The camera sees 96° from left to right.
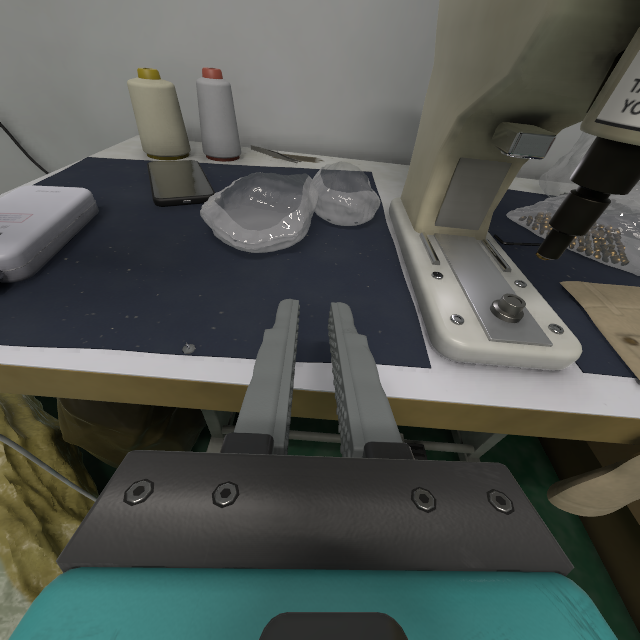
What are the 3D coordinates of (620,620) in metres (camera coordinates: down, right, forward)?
(0.714, 0.714, 0.677)

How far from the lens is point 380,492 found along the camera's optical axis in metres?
0.055

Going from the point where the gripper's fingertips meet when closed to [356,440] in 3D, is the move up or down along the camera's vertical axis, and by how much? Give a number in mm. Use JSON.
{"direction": "down", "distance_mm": 37}

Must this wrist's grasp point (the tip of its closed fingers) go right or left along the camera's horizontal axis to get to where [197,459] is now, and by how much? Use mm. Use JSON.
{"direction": "left", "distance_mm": 21}

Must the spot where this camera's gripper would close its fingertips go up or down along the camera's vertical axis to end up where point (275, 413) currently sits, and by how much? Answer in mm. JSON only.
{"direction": "down", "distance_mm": 31}

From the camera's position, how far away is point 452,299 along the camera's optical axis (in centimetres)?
24.3

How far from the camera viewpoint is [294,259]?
305 millimetres

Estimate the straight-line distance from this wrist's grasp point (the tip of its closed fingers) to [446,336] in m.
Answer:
0.109

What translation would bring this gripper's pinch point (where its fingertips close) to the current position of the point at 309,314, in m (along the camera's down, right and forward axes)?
(-0.001, -0.005, 0.076)

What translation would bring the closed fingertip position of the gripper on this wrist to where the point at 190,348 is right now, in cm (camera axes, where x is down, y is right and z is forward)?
(2.4, -9.0, 3.7)

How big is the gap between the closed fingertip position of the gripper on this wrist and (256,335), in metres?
0.072

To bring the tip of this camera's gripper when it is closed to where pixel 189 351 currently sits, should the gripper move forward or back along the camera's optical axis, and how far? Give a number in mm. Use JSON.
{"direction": "forward", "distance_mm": 35}

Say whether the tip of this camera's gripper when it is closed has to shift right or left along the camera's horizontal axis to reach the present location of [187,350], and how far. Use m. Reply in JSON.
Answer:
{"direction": "left", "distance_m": 0.091}

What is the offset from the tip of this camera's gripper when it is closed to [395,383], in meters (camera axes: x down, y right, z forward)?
(0.049, 0.057, 0.034)

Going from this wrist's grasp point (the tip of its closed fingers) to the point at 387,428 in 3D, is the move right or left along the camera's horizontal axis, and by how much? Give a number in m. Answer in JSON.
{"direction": "right", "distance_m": 0.023}

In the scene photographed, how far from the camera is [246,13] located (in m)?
0.492

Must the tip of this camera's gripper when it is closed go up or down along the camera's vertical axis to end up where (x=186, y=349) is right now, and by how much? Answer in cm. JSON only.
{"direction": "down", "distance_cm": 2.5}
